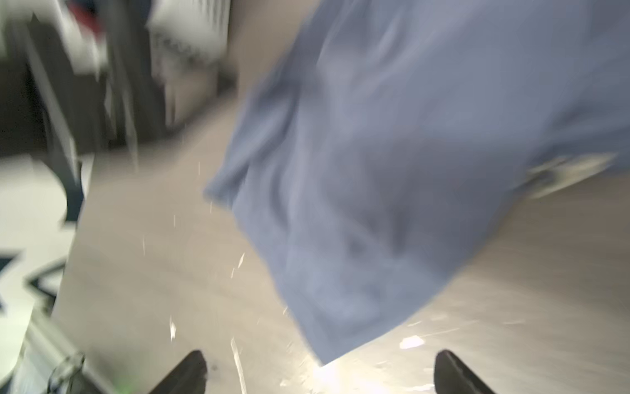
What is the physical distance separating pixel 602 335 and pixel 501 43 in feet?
0.65

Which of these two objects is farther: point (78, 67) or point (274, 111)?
point (274, 111)

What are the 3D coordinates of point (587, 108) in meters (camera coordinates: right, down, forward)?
(0.180, -0.055, 0.180)

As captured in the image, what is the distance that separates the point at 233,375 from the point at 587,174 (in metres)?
0.33

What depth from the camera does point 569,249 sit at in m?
0.17

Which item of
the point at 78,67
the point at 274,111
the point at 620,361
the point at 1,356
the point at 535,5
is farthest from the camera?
the point at 1,356

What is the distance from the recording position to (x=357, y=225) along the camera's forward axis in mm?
244

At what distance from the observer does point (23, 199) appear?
0.51m

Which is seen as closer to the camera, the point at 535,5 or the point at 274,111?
the point at 535,5

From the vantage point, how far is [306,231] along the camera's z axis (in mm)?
269

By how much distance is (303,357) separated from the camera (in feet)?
0.81

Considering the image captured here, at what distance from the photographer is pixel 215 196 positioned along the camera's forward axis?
0.34 m

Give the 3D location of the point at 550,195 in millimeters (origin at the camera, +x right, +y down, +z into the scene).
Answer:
(157, -1, 181)

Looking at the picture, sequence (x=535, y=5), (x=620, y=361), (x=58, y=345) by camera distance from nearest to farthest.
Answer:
1. (x=620, y=361)
2. (x=535, y=5)
3. (x=58, y=345)

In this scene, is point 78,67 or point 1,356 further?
point 1,356

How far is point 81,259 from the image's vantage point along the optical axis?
483mm

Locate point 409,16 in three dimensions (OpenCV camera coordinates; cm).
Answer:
(8.8, -15.5, 25.9)

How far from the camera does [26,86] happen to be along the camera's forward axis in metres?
0.12

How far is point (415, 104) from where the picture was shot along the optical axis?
0.24 meters

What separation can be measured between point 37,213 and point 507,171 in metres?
0.73

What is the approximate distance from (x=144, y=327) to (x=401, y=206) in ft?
1.16

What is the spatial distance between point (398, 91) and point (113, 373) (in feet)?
1.57

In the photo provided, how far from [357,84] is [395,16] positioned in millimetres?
69
